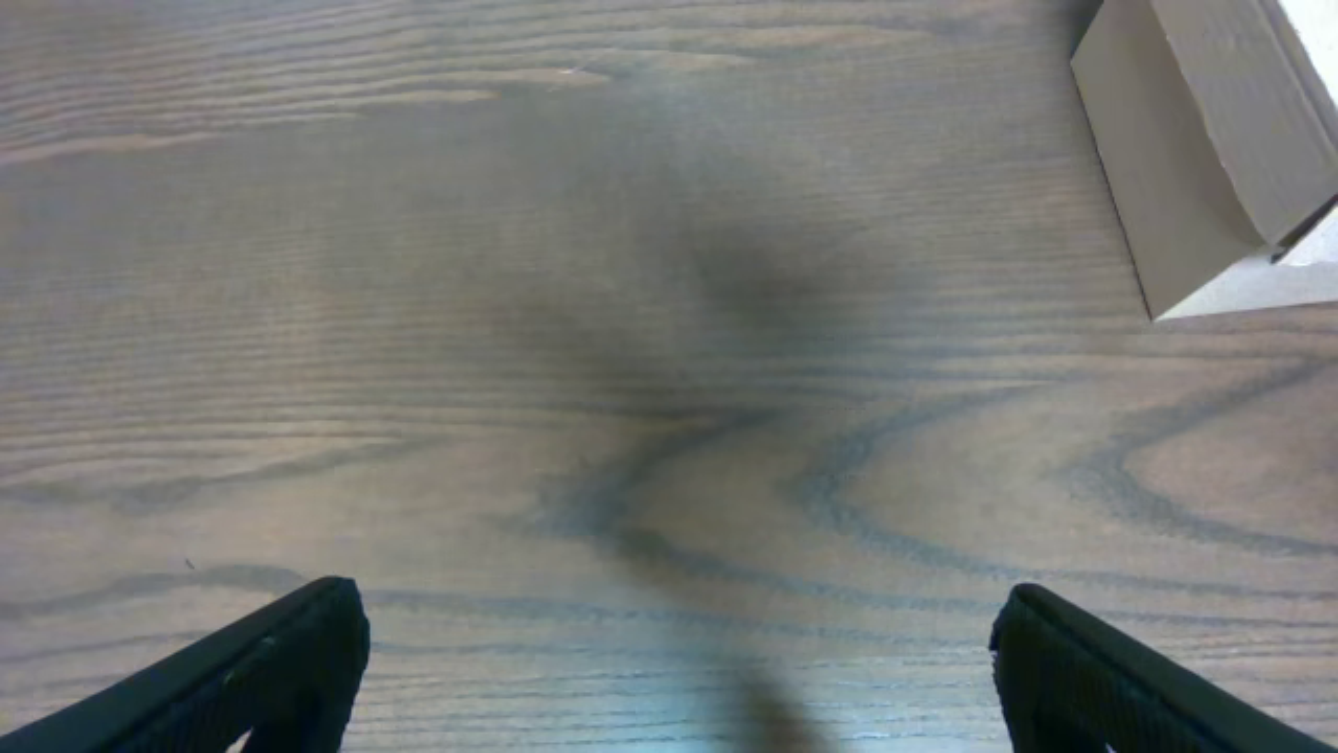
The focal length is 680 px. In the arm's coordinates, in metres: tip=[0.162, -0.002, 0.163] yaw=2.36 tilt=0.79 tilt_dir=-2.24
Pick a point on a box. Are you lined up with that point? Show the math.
Box: pixel (1205, 74)
Where the gripper would land if lowered vertically: (723, 611)
Gap right in the image: about 0.168 m
Gap up in the image: about 0.170 m
Image right, in the arm's axes = (cos(yaw), sin(yaw)) = (cos(2.36), sin(2.36)) = (-0.710, 0.704)
Image up, in the arm's axes = (-sin(yaw), cos(yaw)) = (-0.704, -0.710)
Move = gap right * image right + gap up * image up = 0.168 * (-0.710, 0.704) + 0.170 * (-0.704, -0.710) = (-0.239, -0.002) m
Target = tip + move = (0.162, -0.002) + (-0.239, -0.002) = (-0.077, -0.004) m
Distance to move = sqrt((-0.239)^2 + (-0.002)^2) = 0.239 m
Lined up (within 0.02 m)? 0.239 >= 0.02, so no
